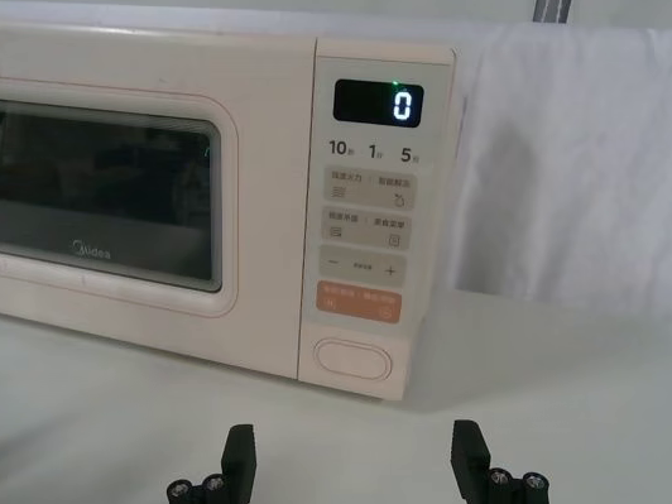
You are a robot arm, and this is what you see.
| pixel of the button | (355,356) |
